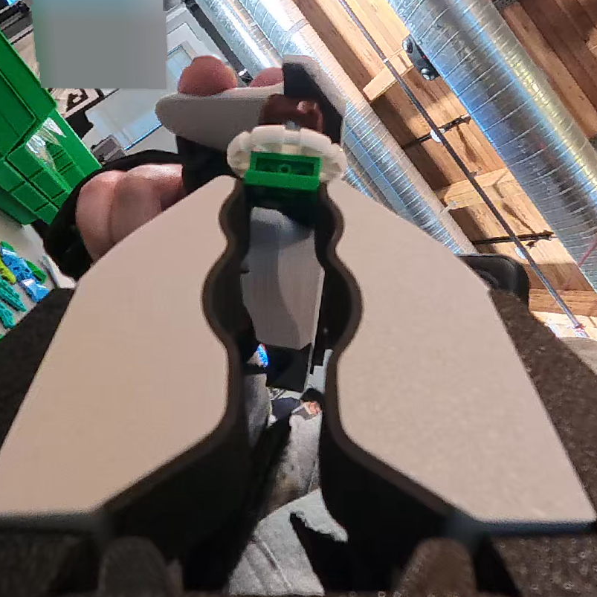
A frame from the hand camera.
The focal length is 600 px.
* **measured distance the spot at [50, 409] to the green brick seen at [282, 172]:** 0.073 m
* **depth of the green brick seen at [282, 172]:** 0.129 m
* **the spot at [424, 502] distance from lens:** 0.069 m
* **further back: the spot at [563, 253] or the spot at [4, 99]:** the spot at [563, 253]
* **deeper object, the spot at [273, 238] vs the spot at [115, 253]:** the spot at [273, 238]
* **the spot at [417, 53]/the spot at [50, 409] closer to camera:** the spot at [50, 409]
